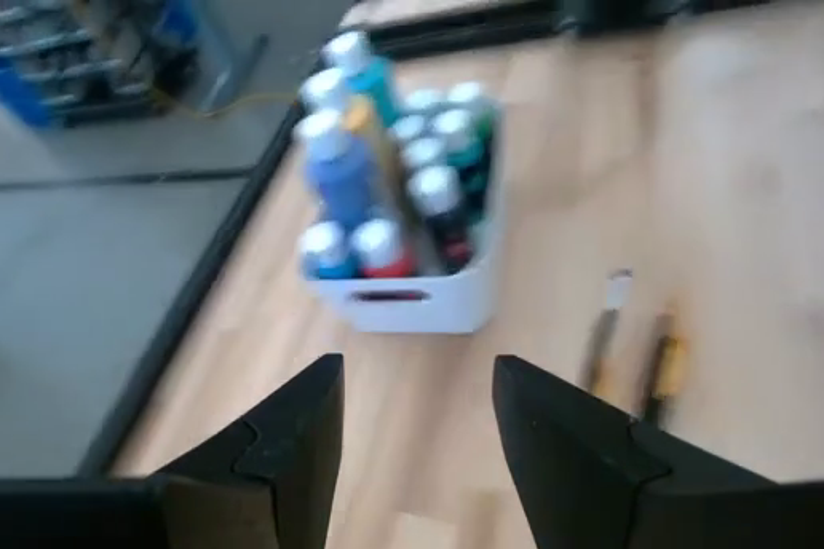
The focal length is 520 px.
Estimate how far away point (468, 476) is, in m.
0.34
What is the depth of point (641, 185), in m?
0.42
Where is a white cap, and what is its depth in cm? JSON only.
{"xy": [347, 53], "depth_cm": 38.2}
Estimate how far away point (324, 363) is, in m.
0.10
